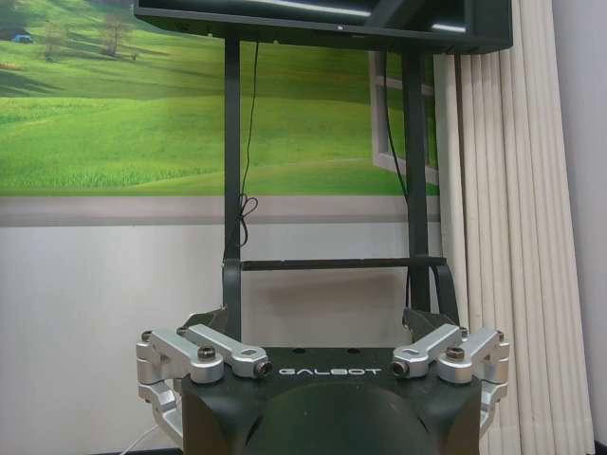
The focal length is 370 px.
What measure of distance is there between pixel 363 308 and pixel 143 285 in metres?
0.64

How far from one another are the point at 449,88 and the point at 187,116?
2.519ft

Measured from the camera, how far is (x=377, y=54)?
117.3 cm

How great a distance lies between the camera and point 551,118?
3.529ft

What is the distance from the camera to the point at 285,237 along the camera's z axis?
3.619 ft

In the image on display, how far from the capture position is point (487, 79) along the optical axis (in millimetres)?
1066

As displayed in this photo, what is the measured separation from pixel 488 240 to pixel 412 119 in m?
0.40

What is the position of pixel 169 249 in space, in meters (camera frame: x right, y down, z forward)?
(-0.372, 0.056, 1.059)

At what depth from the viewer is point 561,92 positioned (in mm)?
1118

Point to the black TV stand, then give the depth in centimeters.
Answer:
[327, 264], 81.2 centimeters

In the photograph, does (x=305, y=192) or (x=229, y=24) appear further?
(x=305, y=192)

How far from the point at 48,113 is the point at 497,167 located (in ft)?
4.20

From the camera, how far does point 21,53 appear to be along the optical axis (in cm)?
104.1

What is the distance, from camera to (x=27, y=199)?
3.344ft

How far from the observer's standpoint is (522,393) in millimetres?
1010

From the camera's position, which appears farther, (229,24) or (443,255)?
(443,255)

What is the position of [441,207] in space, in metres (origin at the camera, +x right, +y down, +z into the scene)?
(0.426, -0.070, 1.111)
